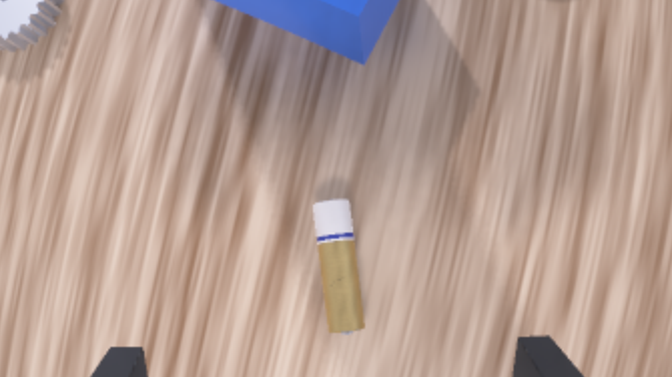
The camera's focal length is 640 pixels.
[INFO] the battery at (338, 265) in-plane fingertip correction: right: 5mm and up: 3mm
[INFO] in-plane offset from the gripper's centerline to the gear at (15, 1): left: 140mm and up: 110mm
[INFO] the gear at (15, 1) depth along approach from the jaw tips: 132mm
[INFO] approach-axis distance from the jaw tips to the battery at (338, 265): 71mm
